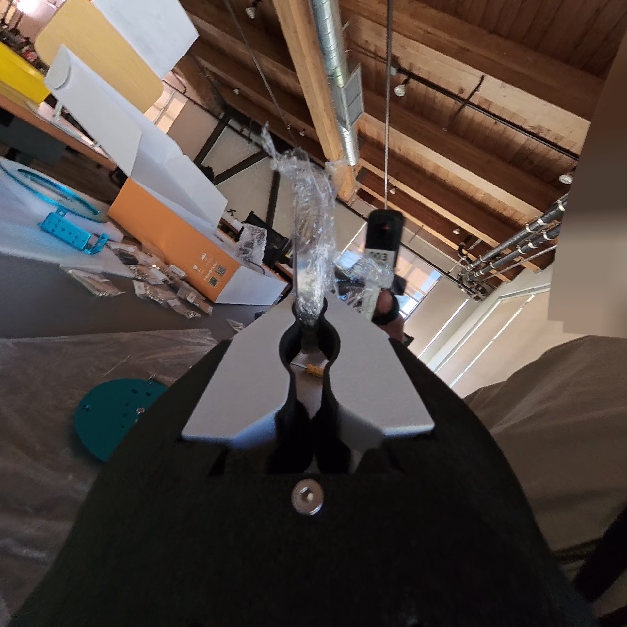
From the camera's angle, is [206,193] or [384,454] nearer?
[384,454]

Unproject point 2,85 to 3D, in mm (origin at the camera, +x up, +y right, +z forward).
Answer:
(767, -1046, 886)

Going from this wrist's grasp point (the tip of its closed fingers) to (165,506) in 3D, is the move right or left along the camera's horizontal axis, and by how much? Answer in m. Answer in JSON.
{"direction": "left", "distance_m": 0.027}

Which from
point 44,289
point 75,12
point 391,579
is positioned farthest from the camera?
point 75,12

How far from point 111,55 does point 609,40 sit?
10.174 ft

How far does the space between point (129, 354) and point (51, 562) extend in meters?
0.155

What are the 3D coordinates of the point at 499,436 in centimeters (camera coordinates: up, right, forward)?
(-11.4, 17.2, 24.3)

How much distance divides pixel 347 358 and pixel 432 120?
449.8 cm

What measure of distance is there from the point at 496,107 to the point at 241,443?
12.821ft

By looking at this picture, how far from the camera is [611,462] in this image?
17.2cm

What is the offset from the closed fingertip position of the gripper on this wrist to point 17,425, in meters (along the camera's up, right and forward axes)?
(-0.073, -0.156, -0.014)

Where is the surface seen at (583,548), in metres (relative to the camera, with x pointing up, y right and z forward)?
(-0.139, 0.160, 0.156)

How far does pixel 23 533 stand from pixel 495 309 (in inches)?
228.90

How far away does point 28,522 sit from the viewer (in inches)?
4.45

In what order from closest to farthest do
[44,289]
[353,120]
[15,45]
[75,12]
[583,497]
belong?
1. [583,497]
2. [44,289]
3. [75,12]
4. [353,120]
5. [15,45]

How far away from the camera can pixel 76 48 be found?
0.844 metres

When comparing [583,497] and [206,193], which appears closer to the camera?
[583,497]

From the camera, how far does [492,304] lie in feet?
16.191

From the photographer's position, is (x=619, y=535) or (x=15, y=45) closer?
(x=619, y=535)

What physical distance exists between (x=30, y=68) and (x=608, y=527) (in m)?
1.811

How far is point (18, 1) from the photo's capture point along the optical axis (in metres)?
4.440

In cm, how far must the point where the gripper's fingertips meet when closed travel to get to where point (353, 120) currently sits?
434.1

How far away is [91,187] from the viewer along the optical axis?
3362mm

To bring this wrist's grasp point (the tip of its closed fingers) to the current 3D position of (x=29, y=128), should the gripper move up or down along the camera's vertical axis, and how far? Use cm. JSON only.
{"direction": "up", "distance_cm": 59.9}

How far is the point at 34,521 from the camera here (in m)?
0.115

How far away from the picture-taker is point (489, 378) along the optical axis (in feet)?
11.048

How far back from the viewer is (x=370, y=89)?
12.076 ft
